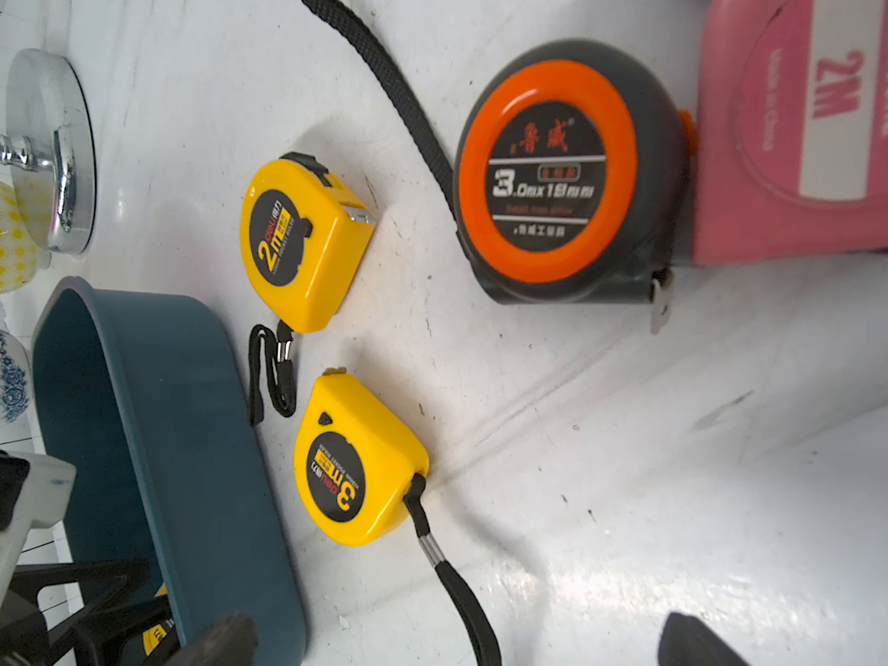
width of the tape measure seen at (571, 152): 54 mm.
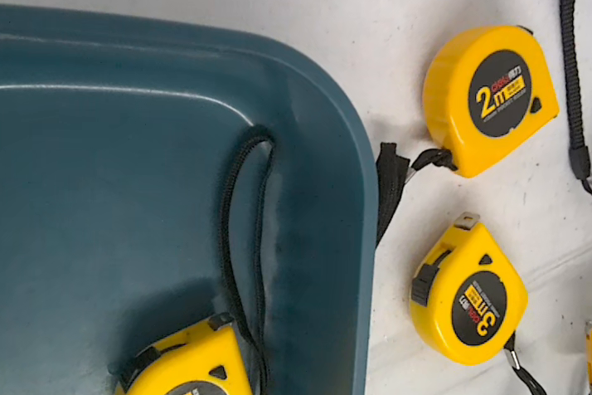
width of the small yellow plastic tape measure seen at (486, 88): 60 mm.
